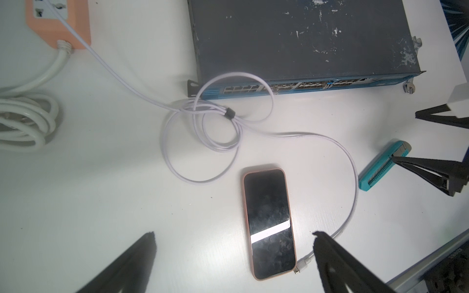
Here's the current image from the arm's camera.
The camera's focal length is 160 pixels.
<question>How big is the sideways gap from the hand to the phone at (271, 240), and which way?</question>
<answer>5.7 cm to the right</answer>
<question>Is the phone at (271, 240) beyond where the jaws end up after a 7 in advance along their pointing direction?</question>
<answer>No</answer>
